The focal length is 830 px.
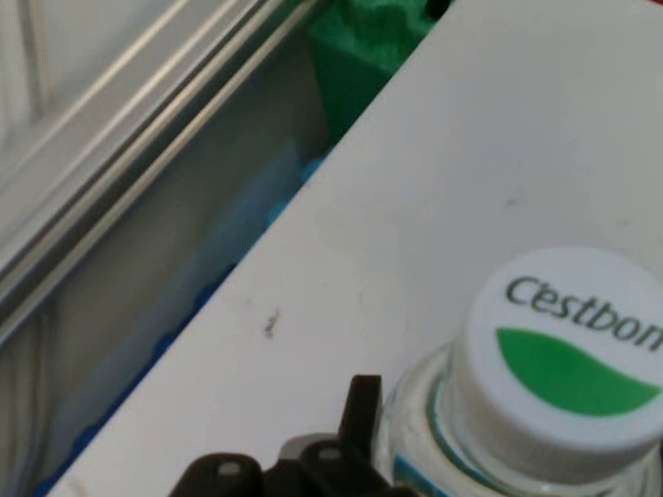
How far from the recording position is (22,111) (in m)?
0.55

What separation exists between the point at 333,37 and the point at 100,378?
37.8 centimetres

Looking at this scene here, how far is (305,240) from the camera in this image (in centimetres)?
47.6

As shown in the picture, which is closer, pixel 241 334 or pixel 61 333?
pixel 241 334

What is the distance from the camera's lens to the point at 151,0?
58.7 centimetres

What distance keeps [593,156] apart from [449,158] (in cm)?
8.0

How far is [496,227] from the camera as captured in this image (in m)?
0.46

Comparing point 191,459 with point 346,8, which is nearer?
point 191,459

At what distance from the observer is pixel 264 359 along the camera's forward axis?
0.44 m

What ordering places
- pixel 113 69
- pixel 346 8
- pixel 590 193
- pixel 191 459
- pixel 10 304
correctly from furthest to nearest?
1. pixel 346 8
2. pixel 113 69
3. pixel 10 304
4. pixel 590 193
5. pixel 191 459

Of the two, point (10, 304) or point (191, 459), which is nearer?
point (191, 459)

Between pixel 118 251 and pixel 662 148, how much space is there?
43.2cm

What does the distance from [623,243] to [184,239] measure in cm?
43.5

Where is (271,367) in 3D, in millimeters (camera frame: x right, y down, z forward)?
(-32, 63, 438)

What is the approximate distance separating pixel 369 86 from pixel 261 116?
0.11 meters

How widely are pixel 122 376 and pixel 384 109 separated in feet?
1.42

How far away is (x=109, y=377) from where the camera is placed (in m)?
0.80

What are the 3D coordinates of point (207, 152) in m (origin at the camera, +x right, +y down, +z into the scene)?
(-0.107, -0.083, 0.725)

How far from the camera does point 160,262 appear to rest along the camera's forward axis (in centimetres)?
76.1

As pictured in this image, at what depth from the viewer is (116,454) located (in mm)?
425

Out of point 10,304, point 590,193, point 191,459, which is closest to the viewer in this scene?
point 191,459

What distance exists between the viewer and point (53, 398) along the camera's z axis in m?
0.74

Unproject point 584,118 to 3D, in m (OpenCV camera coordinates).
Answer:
(0.148, -0.076, 0.493)
